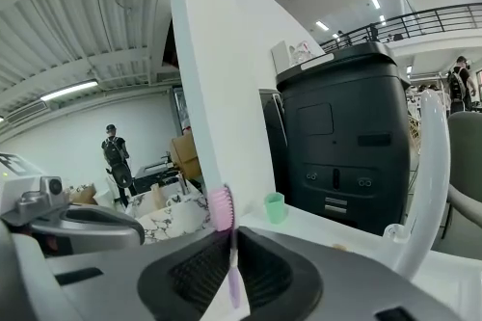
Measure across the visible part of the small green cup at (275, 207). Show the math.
Physical span ≈ 10.5 cm
Edges: (273, 192), (278, 223)
Span in pixels = sqrt((278 - 273)^2 + (223 - 192)^2) = 31 px
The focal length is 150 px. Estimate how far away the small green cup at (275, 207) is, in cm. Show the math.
Depth = focal length * physical span / span in pixels = 150 * 10.5 / 31 = 50.8 cm
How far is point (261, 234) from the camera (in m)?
0.088
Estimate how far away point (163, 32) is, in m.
1.582
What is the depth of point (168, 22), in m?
1.419
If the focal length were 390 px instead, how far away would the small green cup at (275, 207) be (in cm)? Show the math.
Depth = focal length * physical span / span in pixels = 390 * 10.5 / 31 = 132.1 cm
